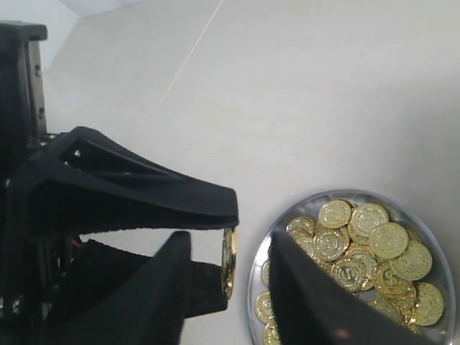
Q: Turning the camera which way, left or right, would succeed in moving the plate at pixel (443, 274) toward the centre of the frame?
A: Right
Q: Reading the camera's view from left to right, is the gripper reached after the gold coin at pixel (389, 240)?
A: No
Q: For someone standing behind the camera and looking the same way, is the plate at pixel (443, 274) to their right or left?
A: Right
